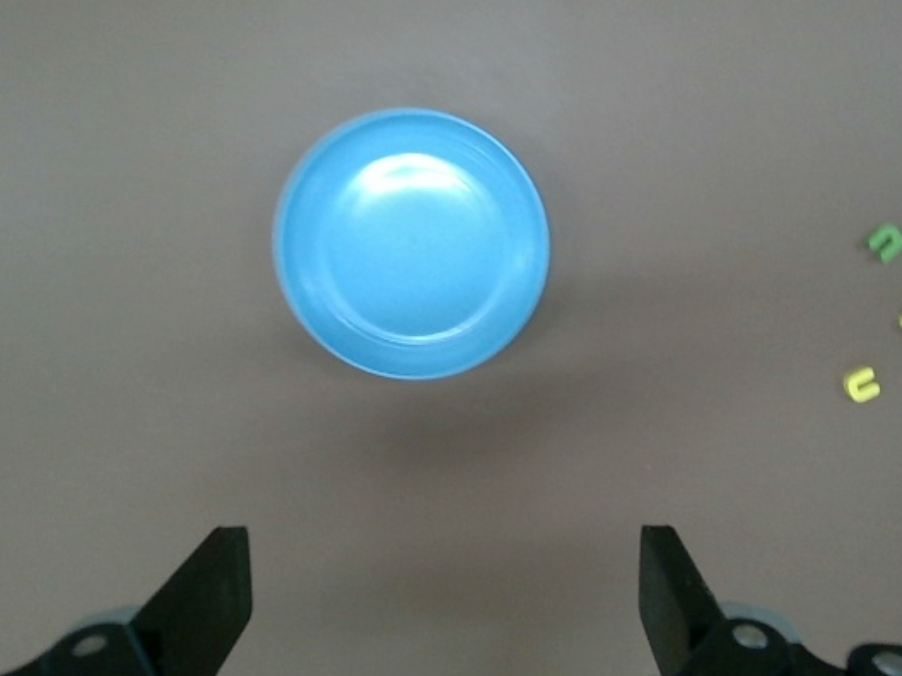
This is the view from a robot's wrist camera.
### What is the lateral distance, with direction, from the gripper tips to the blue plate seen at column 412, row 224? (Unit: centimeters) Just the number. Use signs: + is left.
+4.7

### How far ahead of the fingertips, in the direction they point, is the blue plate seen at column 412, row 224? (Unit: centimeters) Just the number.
34.0

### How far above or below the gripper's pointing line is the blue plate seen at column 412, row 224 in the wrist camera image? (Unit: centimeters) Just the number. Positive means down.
-8.2

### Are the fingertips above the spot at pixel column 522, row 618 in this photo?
yes

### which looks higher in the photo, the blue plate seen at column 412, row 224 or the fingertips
the blue plate seen at column 412, row 224

